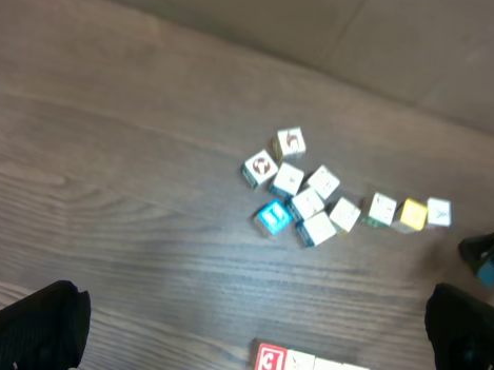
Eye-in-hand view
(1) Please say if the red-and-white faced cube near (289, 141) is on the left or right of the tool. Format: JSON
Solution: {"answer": "right"}
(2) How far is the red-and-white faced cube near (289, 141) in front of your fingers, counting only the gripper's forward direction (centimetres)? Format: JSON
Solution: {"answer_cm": 32.5}
